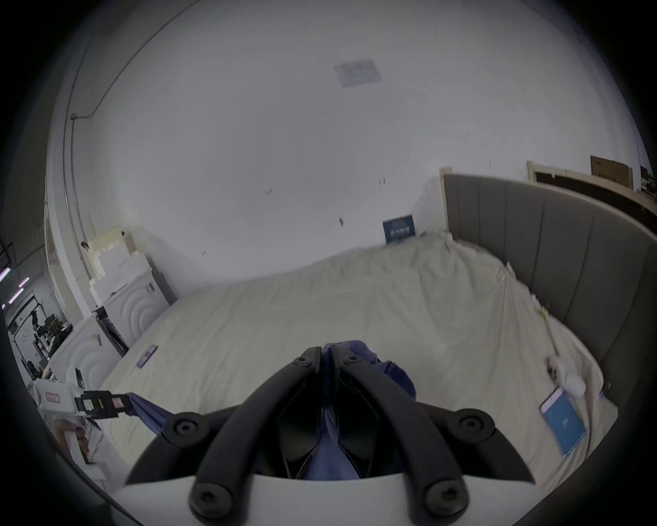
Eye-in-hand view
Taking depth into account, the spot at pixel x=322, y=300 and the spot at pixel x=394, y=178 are 0.739 m apart.
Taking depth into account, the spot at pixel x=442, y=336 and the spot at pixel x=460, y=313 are 0.090 m apart.
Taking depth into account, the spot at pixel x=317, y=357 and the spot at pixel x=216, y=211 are 1.275 m apart.
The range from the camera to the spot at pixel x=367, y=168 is 0.940 m.
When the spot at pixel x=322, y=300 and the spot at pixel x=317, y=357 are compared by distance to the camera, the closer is the spot at pixel x=317, y=357.
